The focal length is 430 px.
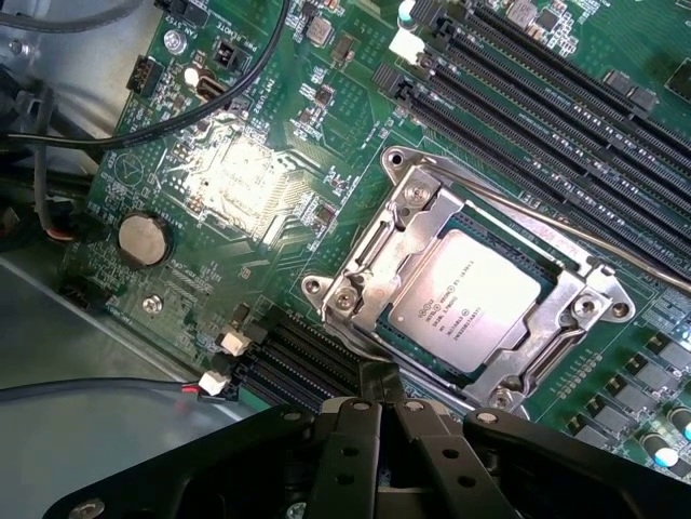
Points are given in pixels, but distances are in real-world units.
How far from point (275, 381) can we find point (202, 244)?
62mm

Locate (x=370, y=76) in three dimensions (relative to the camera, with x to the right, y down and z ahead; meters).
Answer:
(0.009, -0.063, 0.141)

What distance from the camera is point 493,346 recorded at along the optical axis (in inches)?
5.91

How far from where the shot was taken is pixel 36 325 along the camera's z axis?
0.159m

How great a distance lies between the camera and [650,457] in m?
0.158

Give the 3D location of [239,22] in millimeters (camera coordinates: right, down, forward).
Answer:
(-36, -82, 144)

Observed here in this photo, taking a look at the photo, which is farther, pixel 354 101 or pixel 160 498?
pixel 354 101

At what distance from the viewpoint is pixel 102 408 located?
14.6 cm

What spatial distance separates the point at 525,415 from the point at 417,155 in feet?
0.347

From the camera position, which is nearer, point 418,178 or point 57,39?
point 418,178

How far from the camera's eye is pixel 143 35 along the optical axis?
163 mm

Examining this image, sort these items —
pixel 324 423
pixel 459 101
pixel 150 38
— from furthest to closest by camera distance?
pixel 150 38 → pixel 459 101 → pixel 324 423

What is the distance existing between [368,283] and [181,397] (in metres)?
0.087

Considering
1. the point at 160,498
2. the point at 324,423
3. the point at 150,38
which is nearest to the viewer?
the point at 160,498

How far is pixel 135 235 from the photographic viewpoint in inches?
6.48

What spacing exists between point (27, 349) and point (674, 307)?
0.741 ft

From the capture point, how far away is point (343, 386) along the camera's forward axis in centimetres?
16.9

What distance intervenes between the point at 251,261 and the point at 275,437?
3.32 inches

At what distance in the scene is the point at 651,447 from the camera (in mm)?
154

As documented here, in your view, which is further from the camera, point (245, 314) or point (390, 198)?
point (245, 314)

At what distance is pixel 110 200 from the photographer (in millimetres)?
168

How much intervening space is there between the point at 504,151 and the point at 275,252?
8.8cm

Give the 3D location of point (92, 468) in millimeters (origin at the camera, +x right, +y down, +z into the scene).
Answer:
(-77, 62, 127)
